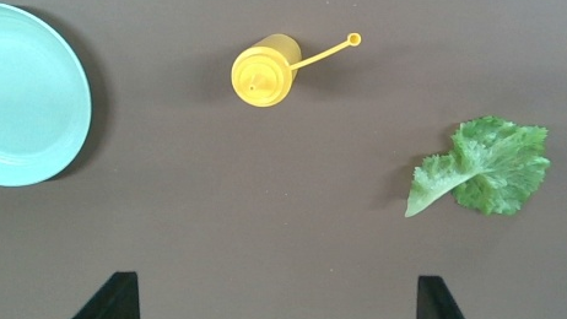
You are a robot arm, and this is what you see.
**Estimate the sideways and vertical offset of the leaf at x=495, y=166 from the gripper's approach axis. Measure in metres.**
Move the gripper 0.209 metres to the right and 0.037 metres down.

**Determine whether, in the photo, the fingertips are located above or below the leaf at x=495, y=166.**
The fingertips appear below the leaf at x=495, y=166 in the photo.

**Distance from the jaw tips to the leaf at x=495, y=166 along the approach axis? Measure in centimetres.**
It's 34.0 centimetres.

